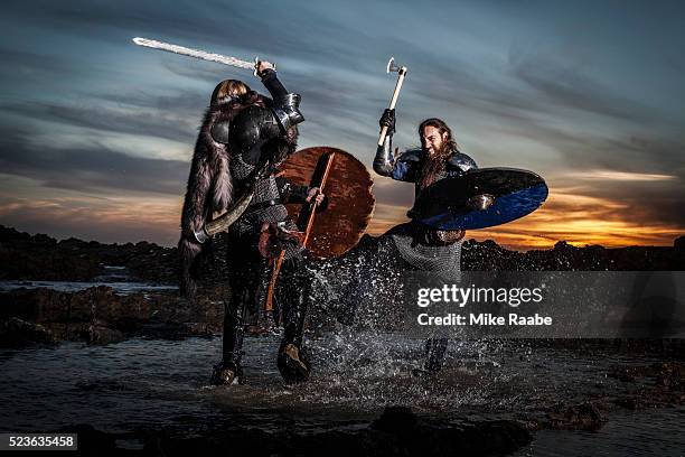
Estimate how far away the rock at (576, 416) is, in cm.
452.7
